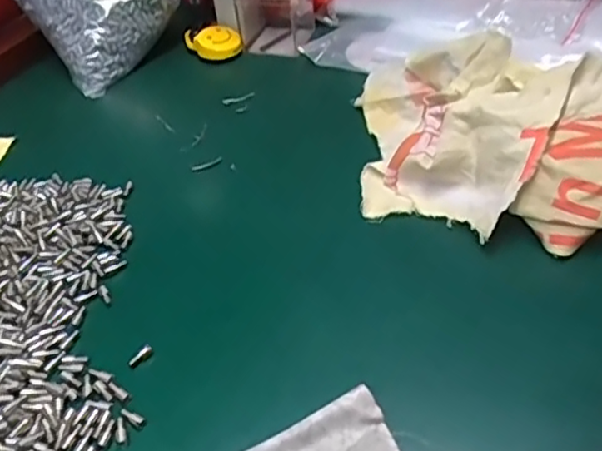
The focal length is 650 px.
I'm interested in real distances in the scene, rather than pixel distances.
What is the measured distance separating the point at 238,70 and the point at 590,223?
1.167ft

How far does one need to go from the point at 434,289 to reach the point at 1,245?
0.27 meters

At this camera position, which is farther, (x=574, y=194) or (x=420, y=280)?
(x=420, y=280)

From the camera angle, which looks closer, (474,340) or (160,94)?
(474,340)

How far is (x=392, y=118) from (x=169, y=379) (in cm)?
26.2

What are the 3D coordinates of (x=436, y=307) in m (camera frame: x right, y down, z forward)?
(0.083, 0.050, 0.399)

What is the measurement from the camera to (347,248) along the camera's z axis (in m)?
0.42

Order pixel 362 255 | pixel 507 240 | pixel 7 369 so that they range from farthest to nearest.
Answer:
pixel 362 255 → pixel 507 240 → pixel 7 369

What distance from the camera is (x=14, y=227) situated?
41.8cm

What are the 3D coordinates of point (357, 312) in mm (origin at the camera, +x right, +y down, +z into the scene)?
(37, 57, 429)

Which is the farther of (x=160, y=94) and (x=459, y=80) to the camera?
(x=160, y=94)

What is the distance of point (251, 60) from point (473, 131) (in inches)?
10.75

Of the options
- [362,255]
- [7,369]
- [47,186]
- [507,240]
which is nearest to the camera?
[7,369]

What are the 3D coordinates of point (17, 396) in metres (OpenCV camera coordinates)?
(-0.142, 0.086, 0.326)

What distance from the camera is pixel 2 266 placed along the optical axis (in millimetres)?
395

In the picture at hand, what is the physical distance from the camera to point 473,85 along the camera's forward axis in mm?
443

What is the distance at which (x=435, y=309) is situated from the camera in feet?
1.31

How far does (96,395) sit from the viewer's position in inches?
12.81

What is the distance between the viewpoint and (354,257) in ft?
1.39

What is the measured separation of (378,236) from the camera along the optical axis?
40.8cm

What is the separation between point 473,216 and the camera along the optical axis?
0.39m

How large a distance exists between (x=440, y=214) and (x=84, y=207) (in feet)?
0.77

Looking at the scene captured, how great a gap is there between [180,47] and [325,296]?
0.31 meters
